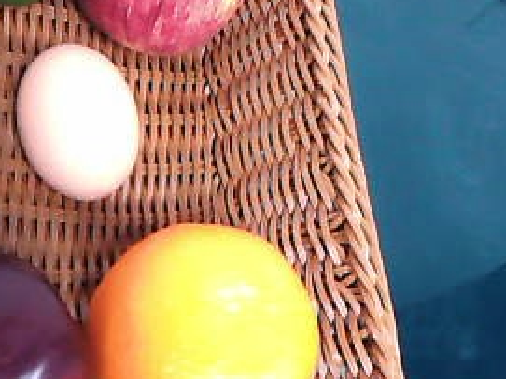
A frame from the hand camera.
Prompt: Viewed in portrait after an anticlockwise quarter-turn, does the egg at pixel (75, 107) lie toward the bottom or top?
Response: bottom

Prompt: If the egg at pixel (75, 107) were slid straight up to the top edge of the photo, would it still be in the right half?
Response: no

